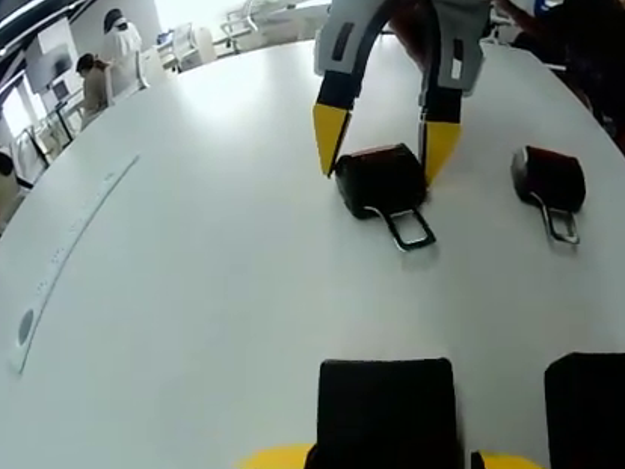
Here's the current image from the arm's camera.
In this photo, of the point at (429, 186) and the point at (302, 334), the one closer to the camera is the point at (302, 334).
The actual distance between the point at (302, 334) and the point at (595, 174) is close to 26.5 cm.
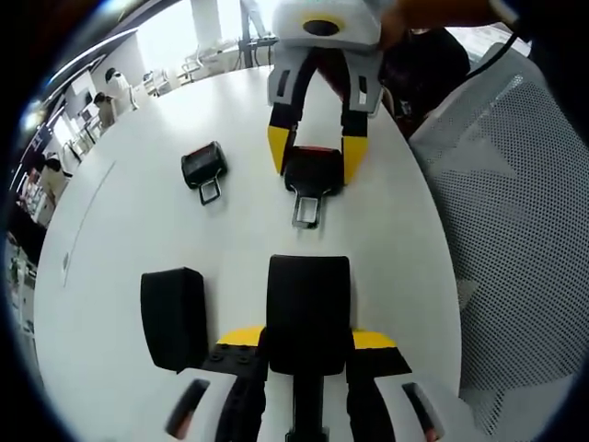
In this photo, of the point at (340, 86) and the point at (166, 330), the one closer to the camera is the point at (166, 330).
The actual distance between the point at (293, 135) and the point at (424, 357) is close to 21.9 cm.
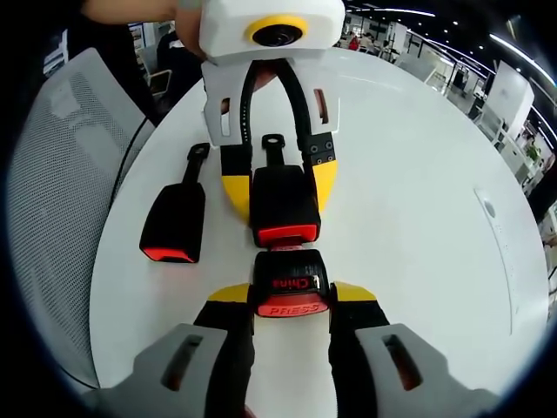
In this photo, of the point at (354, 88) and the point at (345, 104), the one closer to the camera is the point at (345, 104).
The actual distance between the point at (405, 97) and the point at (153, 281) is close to 62.4 cm.
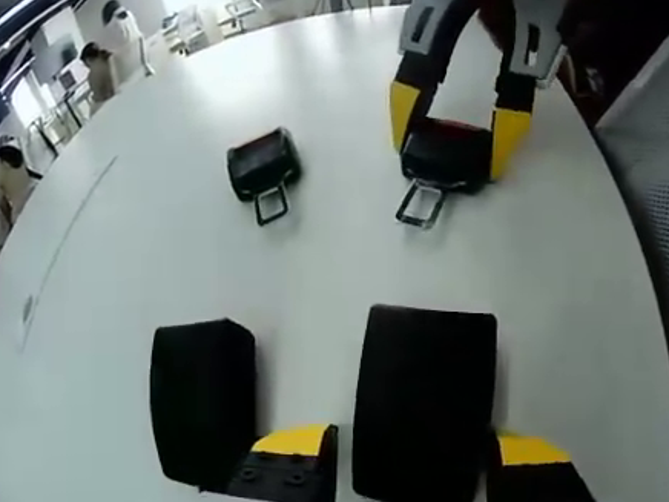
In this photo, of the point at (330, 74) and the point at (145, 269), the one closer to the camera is the point at (145, 269).
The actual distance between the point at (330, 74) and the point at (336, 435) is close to 32.9 cm.
